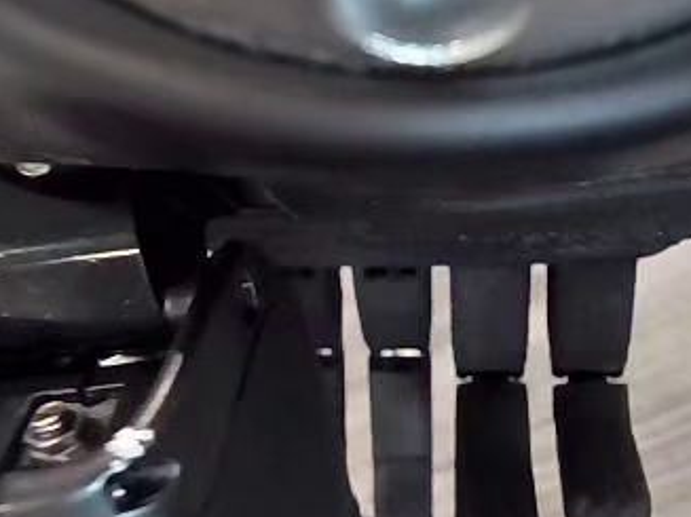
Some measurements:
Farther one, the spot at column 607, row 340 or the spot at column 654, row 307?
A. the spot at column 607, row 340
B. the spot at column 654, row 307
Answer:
B.
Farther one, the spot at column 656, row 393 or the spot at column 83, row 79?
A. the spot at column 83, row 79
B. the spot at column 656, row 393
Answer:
B.
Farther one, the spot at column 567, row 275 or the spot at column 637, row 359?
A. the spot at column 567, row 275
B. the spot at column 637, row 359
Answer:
B.
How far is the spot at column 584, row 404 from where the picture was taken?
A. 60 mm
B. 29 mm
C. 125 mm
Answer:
C.
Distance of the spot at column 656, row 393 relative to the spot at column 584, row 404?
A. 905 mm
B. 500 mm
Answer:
B.
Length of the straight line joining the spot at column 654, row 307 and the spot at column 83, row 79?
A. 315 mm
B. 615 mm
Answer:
B.
